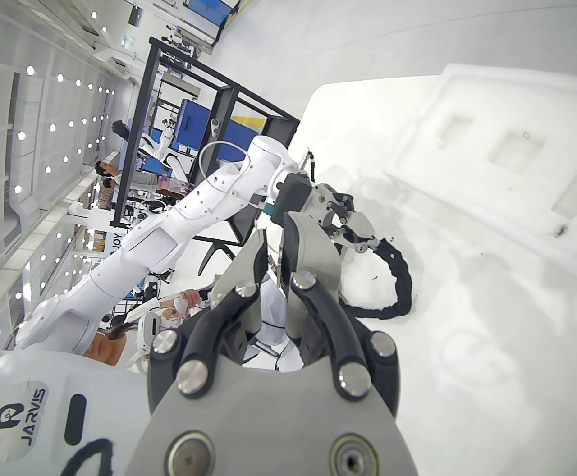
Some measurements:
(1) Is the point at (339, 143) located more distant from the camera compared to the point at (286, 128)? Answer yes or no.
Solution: no
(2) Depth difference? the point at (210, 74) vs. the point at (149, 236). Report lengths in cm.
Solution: 41 cm
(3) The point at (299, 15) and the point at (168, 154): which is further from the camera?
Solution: the point at (168, 154)
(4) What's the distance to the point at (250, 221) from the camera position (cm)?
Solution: 130 cm
